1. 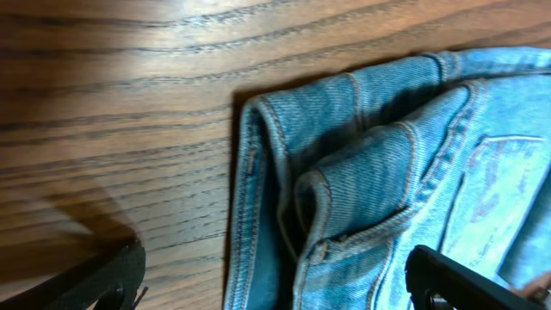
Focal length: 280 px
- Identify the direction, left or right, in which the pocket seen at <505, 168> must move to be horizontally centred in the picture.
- left
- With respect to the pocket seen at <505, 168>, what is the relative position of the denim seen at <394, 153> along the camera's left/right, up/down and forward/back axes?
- 4.4 inches to the left; 0.3 inches up; 3.7 inches back
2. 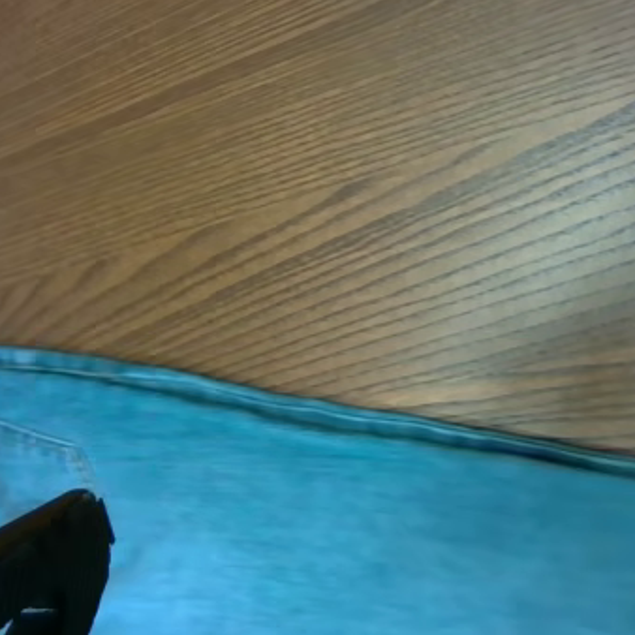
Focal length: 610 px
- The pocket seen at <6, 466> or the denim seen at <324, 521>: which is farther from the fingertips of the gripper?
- the pocket
